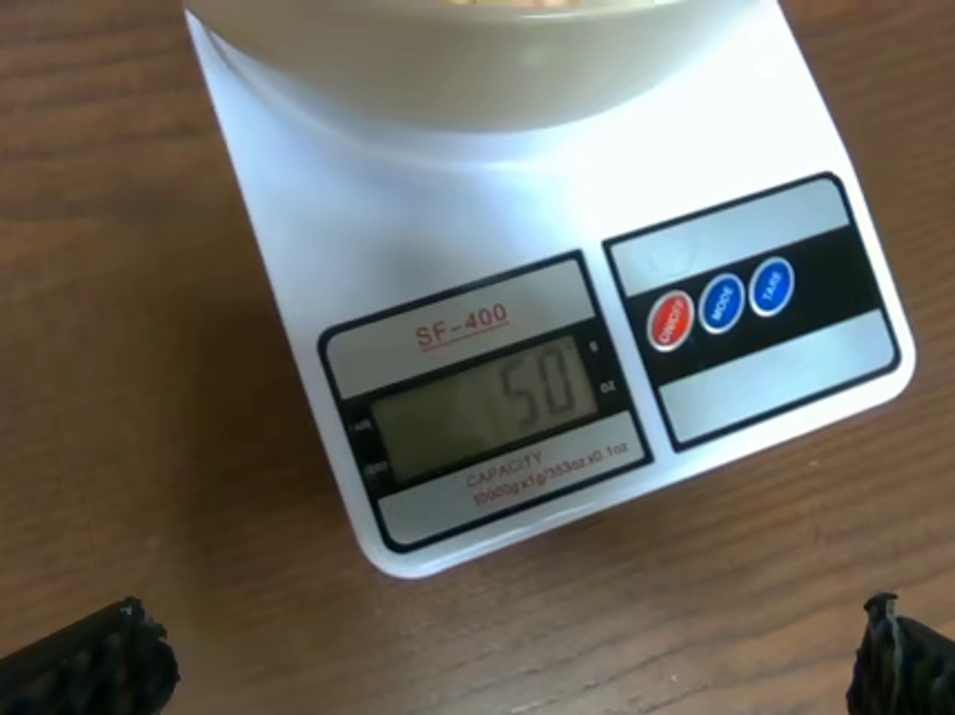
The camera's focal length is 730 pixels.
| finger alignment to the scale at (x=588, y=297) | right: 0.018 m / up: 0.018 m |
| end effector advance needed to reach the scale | 0.098 m |
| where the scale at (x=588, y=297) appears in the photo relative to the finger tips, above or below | above |
